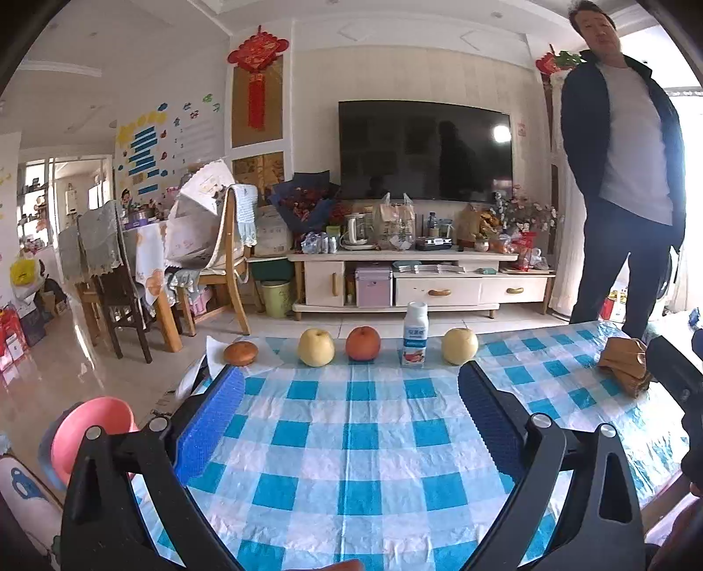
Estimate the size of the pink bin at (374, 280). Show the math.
Real size ≈ 25.5 cm
Edges: (373, 264), (374, 307)
Apparent size = √((374 - 373)² + (307 - 264)²) = 43 px
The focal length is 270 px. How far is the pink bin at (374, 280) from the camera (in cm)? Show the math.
Depth = focal length · real size / apparent size = 270 · 25.5 / 43 = 160.1 cm
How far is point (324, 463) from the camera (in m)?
0.327
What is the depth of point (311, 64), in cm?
142.7
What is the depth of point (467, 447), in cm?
33.4
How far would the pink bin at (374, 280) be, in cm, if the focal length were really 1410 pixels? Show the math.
Depth = focal length · real size / apparent size = 1410 · 25.5 / 43 = 836.2 cm
